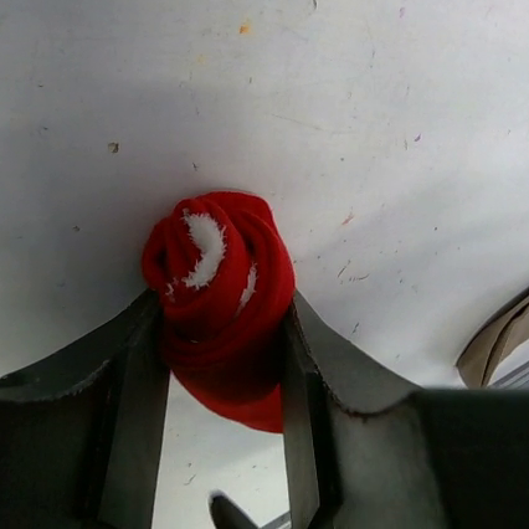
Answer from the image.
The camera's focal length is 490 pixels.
Measured from the fingertips, the rolled-up red sock near x=216, y=262 is 0.03 m away.
